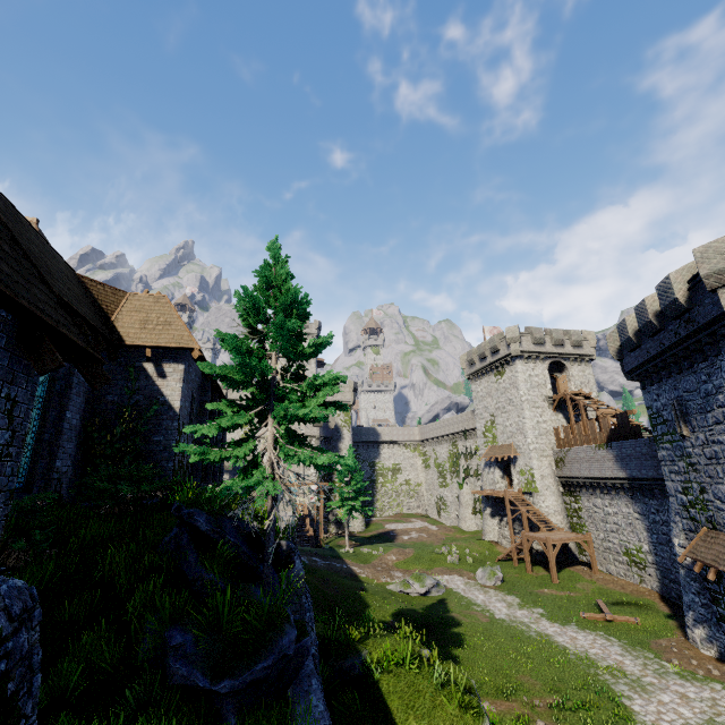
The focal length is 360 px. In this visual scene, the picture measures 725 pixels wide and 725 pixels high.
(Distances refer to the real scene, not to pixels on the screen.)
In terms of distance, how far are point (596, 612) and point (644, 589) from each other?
5509mm

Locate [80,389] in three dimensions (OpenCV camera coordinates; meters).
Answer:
(-9.55, 0.90, 12.30)

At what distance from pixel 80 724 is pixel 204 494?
13.7ft

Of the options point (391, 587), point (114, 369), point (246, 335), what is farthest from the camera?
point (391, 587)

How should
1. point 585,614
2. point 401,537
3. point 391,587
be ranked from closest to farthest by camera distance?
1. point 585,614
2. point 391,587
3. point 401,537

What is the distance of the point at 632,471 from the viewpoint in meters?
25.7

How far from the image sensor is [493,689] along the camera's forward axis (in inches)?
600

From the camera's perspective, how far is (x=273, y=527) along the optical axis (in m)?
9.59

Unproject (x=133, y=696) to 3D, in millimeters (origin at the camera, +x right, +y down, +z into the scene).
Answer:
(-3819, 5554, 6035)

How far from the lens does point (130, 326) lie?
14.9 meters

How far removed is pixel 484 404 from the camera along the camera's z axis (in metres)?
44.7

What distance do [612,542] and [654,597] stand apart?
5.15 meters

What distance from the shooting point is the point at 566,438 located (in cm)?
3516

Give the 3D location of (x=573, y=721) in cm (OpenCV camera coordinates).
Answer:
(768, 1304, 1318)

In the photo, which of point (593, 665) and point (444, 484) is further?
point (444, 484)

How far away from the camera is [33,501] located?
7922mm

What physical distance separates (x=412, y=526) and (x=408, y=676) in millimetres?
48235

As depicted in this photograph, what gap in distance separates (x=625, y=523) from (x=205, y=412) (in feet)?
101

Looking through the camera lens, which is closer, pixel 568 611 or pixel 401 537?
pixel 568 611

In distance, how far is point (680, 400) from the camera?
18.3 m

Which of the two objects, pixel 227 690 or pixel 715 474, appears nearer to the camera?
pixel 227 690

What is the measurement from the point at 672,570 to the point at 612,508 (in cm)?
581

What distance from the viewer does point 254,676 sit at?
574cm
